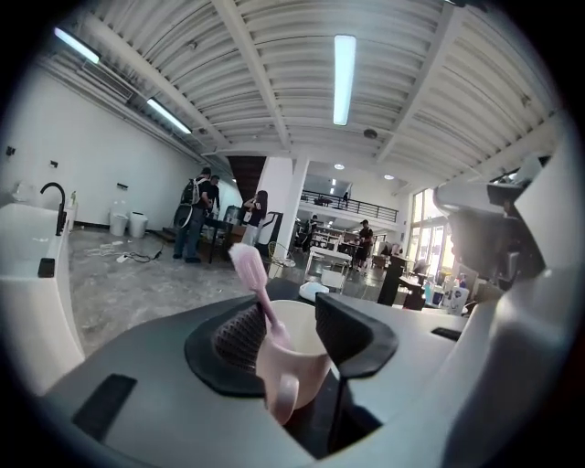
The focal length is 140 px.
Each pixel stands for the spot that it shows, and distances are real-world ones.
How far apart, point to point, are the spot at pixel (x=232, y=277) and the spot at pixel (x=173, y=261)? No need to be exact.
4 feet.
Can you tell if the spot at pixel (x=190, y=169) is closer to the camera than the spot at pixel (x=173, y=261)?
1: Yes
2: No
2
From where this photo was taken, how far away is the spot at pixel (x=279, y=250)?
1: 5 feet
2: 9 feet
2
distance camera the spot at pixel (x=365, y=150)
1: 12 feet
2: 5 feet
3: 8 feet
3
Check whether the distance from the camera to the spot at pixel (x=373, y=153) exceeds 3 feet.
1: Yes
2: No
1
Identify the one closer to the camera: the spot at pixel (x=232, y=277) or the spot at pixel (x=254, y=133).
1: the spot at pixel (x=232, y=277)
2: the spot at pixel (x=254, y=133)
1
